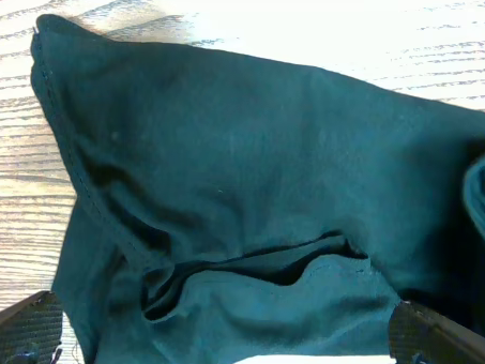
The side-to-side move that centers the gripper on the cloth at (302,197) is 4 centimetres right.
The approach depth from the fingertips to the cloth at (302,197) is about 11 centimetres.
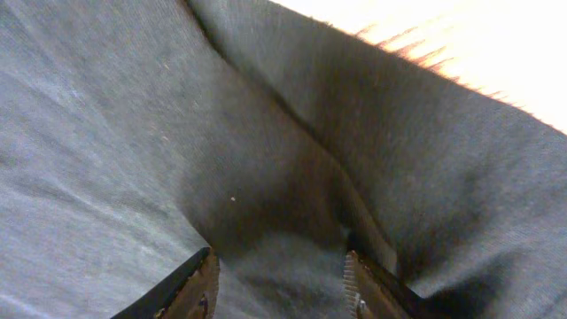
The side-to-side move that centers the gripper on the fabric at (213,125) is 2 centimetres left.
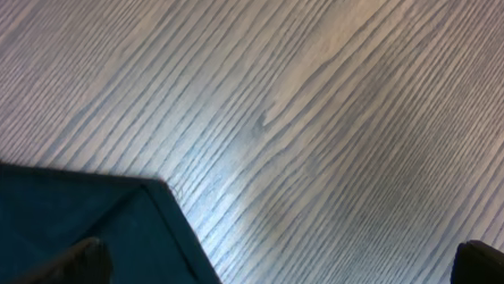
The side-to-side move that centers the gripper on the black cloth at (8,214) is 21 centimetres left.
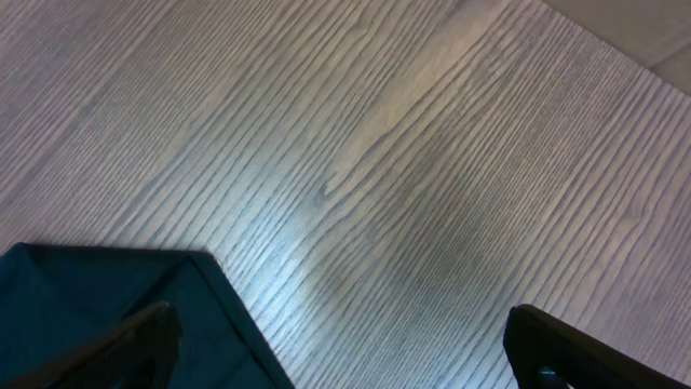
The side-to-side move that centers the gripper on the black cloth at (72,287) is 22 centimetres left.
